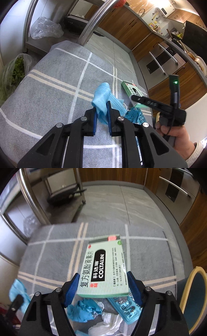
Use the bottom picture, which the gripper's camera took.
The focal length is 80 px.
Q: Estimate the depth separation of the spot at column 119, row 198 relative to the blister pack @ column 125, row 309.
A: 24 in.
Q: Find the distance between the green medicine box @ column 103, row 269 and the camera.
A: 4 in.
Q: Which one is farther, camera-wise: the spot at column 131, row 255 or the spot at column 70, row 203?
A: The spot at column 70, row 203.
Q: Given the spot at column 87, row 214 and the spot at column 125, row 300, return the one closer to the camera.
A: The spot at column 125, row 300.
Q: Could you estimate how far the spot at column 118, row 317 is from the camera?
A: 4 in.
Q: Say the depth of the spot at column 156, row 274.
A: 6 in.
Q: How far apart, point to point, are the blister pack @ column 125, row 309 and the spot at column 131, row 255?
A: 5 in.
